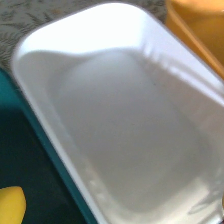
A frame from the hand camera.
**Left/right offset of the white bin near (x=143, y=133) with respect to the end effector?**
2.6 cm to the right.

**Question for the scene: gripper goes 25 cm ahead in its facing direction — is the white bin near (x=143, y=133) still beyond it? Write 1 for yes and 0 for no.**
0

